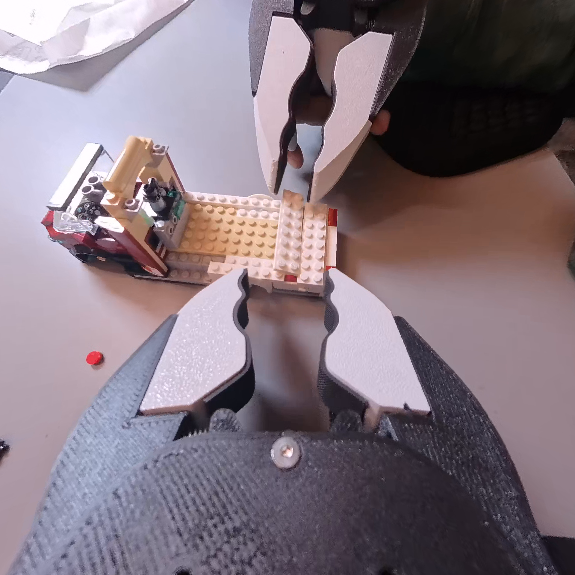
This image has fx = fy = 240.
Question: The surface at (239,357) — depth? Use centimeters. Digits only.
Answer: 7.6

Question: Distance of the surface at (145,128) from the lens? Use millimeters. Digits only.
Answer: 238

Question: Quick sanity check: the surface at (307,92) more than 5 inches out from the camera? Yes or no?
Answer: yes

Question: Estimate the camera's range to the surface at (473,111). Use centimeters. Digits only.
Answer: 22.7

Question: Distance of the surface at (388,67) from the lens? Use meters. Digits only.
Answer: 0.132

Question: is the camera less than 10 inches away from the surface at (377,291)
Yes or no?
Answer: yes

